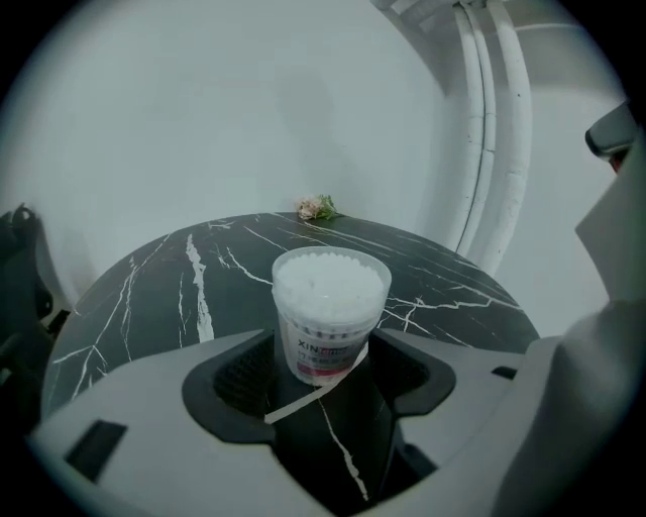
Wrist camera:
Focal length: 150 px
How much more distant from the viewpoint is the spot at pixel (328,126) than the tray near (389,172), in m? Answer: I don't see any tray in this image.
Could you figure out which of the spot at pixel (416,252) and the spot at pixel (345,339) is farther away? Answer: The more distant is the spot at pixel (416,252).
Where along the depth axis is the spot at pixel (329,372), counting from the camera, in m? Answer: That's 0.08 m.
